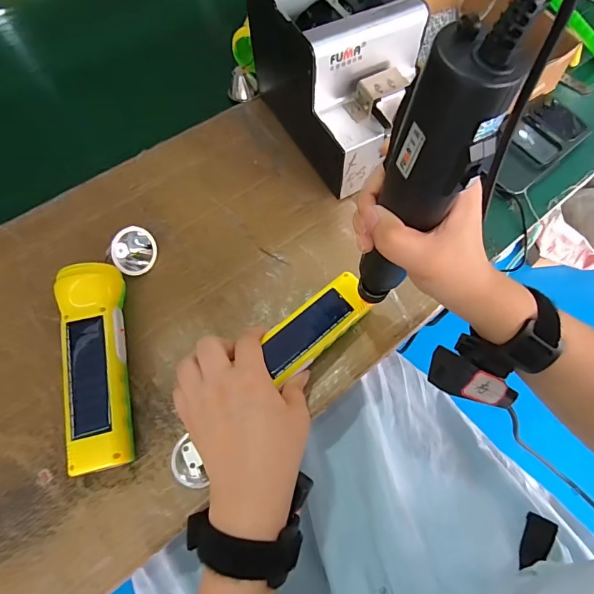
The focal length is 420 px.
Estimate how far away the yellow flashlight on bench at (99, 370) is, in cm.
34.5
